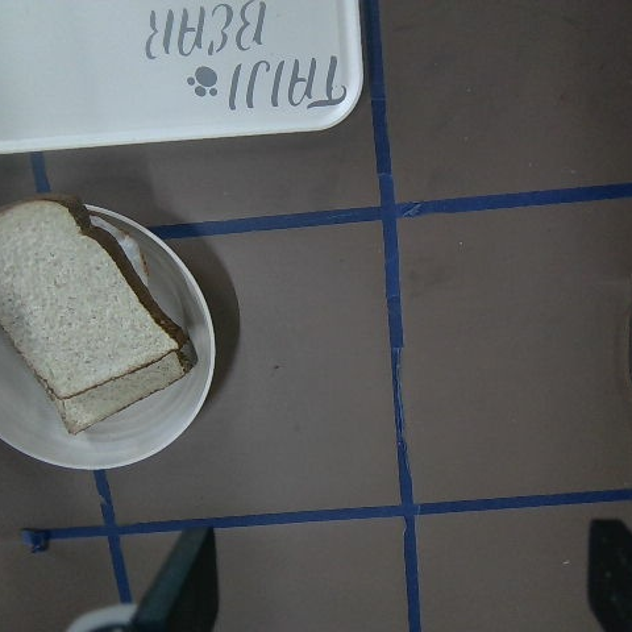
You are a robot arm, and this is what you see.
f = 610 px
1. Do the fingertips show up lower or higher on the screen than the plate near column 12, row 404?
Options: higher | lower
lower
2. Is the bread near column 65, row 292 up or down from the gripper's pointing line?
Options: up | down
up
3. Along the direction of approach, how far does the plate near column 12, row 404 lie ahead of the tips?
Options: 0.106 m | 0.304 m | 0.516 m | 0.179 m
0.304 m
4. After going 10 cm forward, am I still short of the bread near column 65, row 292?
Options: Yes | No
Yes
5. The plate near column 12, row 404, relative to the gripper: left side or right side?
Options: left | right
left
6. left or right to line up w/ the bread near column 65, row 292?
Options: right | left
left
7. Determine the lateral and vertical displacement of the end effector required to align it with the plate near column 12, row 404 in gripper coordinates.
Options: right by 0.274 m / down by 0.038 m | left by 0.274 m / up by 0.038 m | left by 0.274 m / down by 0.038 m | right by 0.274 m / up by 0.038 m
left by 0.274 m / down by 0.038 m
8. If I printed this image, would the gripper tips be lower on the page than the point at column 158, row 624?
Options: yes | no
no
